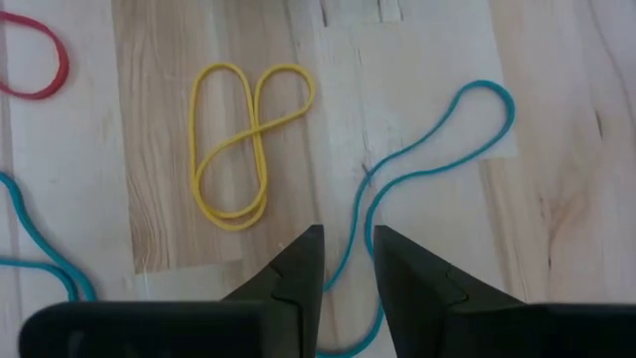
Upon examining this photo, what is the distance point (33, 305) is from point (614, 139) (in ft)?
0.881

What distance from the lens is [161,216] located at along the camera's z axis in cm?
13.5

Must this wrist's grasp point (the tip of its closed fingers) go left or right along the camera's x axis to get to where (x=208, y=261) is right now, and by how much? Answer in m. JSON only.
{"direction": "left", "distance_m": 0.057}

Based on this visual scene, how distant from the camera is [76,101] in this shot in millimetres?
137

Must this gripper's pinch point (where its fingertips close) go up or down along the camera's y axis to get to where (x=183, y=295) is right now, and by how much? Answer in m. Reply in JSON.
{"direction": "down", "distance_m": 0.029}

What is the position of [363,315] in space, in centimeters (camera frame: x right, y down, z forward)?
(1.9, 5.8, 13.9)

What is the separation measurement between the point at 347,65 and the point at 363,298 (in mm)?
104

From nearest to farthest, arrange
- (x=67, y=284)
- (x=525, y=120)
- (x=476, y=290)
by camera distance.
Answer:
(x=476, y=290) < (x=67, y=284) < (x=525, y=120)

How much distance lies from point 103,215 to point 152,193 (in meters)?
0.021

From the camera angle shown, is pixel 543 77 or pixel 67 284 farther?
pixel 543 77

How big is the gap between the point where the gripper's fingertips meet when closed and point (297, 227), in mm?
37

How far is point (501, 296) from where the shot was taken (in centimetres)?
6.2

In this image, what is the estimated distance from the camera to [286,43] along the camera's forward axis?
0.482 feet

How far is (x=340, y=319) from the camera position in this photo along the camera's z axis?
138 mm

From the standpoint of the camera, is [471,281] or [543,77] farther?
[543,77]

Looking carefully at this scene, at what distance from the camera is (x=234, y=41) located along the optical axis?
145mm

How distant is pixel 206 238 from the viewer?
0.136 meters

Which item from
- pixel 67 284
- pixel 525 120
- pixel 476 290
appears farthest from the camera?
pixel 525 120

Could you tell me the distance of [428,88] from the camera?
0.151 m

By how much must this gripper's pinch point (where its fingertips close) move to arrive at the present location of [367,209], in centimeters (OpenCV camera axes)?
(1.0, -0.6, 3.4)

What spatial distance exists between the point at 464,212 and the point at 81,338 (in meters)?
0.144

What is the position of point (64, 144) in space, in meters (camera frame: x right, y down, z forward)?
(-0.108, -0.016, 0.135)

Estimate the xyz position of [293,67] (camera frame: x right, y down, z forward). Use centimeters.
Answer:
(-1.2, -5.1, 14.5)

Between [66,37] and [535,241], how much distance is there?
228mm

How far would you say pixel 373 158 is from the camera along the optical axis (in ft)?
0.477

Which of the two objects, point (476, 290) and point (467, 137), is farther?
point (467, 137)

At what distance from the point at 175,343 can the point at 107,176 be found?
0.406ft
